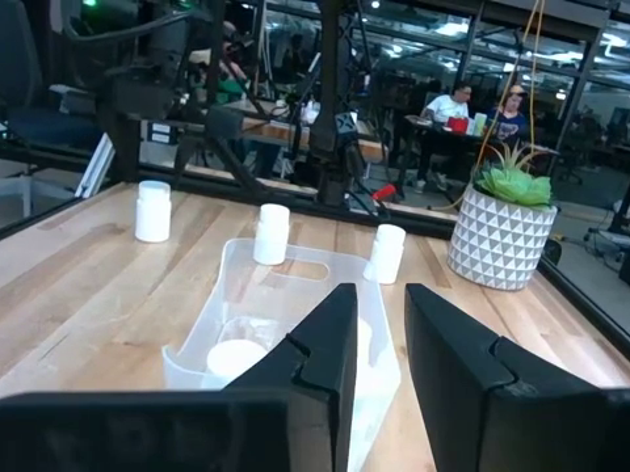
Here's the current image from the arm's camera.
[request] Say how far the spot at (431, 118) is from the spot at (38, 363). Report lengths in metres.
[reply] 3.508 m
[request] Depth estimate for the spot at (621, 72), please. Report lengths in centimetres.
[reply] 365.5 cm
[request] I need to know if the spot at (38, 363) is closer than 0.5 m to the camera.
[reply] yes
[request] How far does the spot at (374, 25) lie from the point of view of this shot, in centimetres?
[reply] 374.9 cm
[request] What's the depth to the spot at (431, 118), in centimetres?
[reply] 346.4 cm
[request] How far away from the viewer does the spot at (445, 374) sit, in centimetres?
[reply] 7.7 cm
